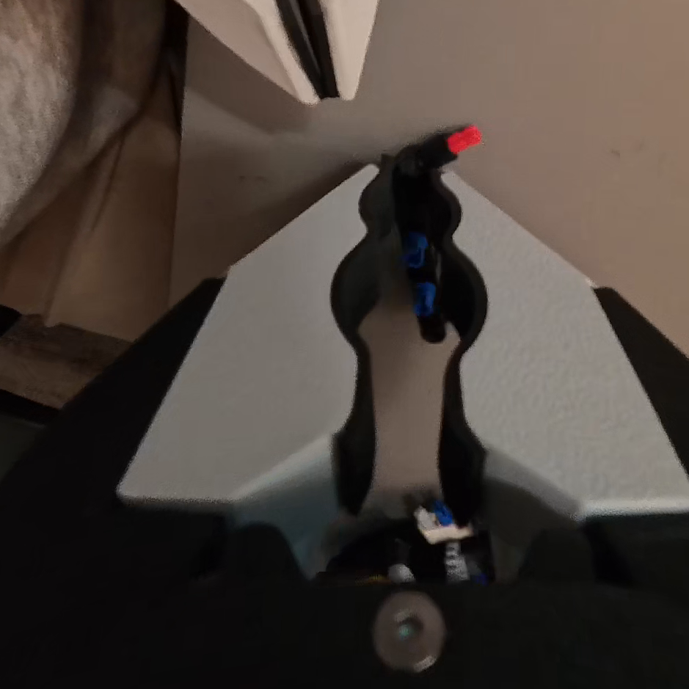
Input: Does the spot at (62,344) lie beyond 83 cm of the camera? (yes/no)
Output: yes
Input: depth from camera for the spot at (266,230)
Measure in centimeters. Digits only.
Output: 17.5
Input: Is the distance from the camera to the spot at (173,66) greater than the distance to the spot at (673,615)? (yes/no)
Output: yes
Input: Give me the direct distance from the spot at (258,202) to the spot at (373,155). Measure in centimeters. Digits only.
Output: 3.8
